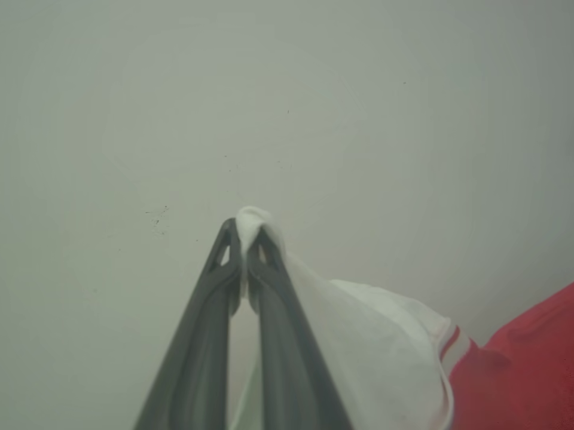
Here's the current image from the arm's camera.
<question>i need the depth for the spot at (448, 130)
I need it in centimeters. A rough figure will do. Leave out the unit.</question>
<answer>48</answer>
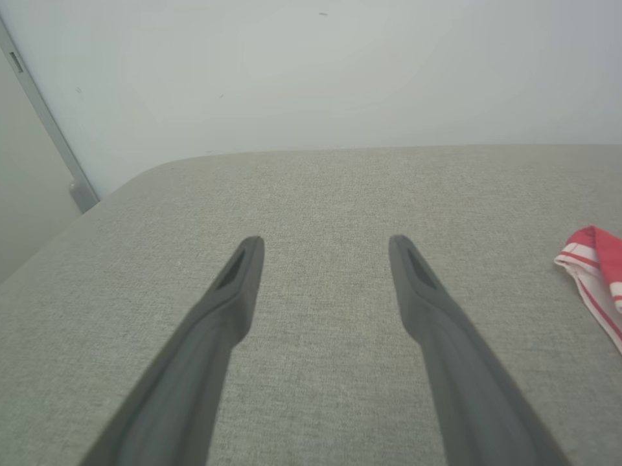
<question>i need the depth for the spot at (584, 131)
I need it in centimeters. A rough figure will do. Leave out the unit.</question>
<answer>51</answer>
